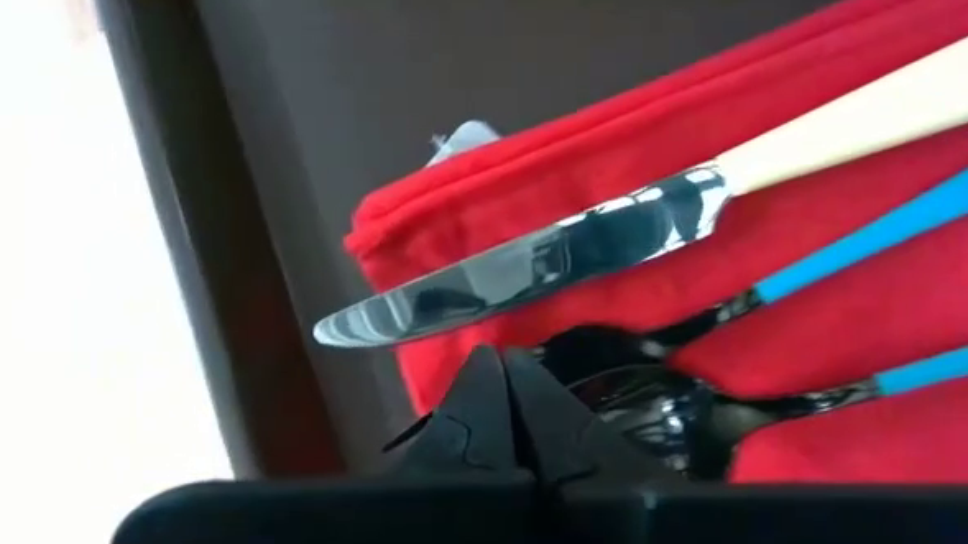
what's the forward distance to the cream handle located at (924, 99) from the fingertips along the approach axis
(in mm) About 17 millimetres, forward only.
Which way must you shift to be aligned with the cream handle located at (924, 99): left or right? Looks like right.
Vertical misalignment, gripper frame, to the cream handle located at (924, 99): how much and which way in mm? 54 millimetres up.
